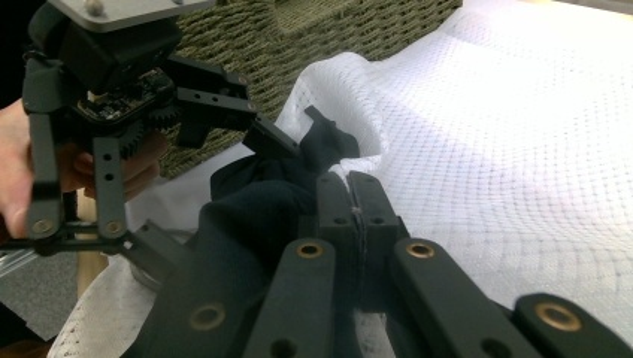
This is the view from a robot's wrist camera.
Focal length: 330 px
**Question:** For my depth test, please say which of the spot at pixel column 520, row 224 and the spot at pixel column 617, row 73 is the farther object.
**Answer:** the spot at pixel column 617, row 73

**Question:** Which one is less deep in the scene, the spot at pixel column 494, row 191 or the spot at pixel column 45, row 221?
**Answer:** the spot at pixel column 45, row 221

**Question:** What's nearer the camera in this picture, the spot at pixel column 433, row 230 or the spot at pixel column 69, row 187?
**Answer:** the spot at pixel column 69, row 187

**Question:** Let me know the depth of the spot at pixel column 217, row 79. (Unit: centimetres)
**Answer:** approx. 19.9 cm

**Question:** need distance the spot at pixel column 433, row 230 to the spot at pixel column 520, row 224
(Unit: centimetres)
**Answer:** approx. 5.0 cm

